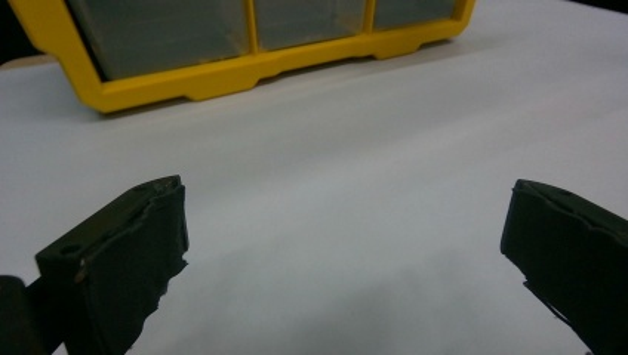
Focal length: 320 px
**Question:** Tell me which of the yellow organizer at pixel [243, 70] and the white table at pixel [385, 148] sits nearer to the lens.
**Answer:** The white table

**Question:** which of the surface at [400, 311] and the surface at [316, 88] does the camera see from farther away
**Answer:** The surface at [316, 88]

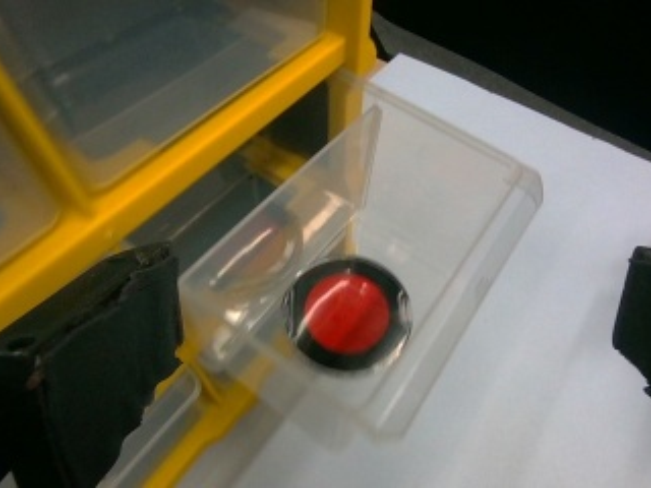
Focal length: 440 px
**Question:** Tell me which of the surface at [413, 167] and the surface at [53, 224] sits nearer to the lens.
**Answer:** The surface at [53, 224]

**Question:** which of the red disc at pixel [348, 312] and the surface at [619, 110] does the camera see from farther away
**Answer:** The surface at [619, 110]

